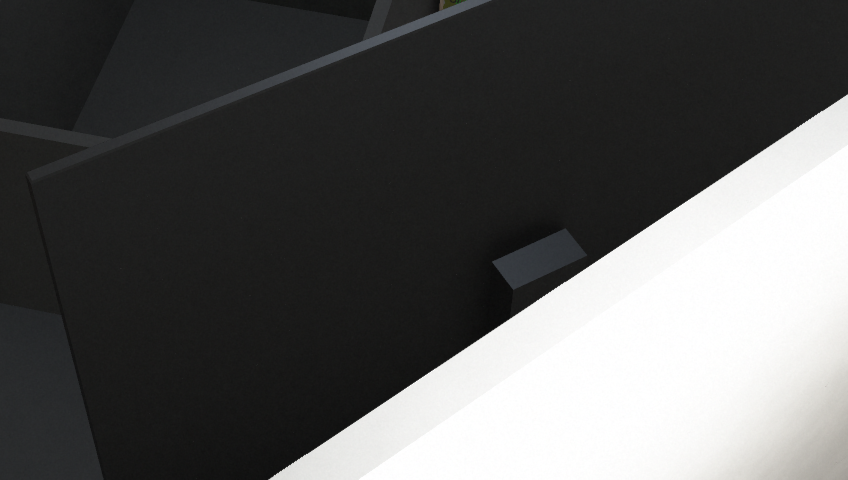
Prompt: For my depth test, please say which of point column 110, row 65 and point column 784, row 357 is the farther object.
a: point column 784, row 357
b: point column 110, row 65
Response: b

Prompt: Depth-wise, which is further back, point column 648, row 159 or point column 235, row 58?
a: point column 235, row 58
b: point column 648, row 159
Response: a

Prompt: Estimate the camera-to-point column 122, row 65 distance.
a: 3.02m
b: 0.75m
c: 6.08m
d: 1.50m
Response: d

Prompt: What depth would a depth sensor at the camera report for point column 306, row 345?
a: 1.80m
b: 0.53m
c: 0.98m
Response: c

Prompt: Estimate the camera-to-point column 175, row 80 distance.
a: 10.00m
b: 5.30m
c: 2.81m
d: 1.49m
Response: d

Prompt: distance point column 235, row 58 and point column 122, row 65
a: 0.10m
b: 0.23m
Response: a

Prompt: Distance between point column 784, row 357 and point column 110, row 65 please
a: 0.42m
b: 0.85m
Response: b

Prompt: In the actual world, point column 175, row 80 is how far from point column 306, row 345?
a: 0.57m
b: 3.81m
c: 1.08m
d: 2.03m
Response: a

